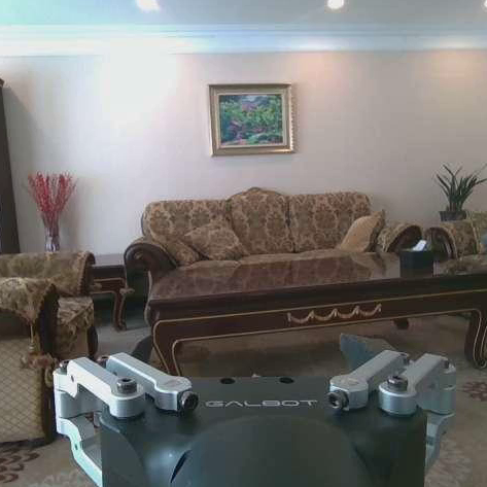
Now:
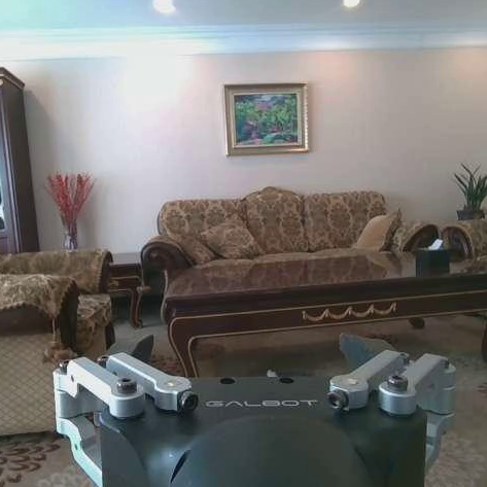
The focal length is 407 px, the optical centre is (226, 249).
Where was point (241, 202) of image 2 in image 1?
[226, 202]
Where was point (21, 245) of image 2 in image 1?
[0, 247]
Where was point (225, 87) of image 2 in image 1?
[210, 86]
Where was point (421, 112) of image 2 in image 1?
[404, 114]
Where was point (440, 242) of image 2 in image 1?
[423, 243]
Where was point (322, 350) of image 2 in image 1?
[308, 352]
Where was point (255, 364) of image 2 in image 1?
[240, 367]
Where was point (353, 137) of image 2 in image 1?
[338, 138]
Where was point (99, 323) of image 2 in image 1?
[80, 327]
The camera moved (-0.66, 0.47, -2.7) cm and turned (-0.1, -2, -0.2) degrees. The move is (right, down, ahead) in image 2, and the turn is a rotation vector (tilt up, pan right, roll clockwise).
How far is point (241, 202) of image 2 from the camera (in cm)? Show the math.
Match in image 1: (226, 202)
Lens distortion: small
With the camera's turn undone = (226, 202) rotated by (0.1, 2, 0.2) degrees = (240, 201)
Parallax in x = 240 - 241 = -1 px, too small to triangulate
Depth ≈ 359.5 cm
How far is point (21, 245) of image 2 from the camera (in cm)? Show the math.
Match in image 1: (0, 247)
Lens distortion: small
With the camera's turn undone = (0, 247) rotated by (0.1, 2, 0.2) degrees = (18, 246)
Parallax in x = 18 - 21 = -3 px, too small to triangulate
Depth ≈ 331.8 cm
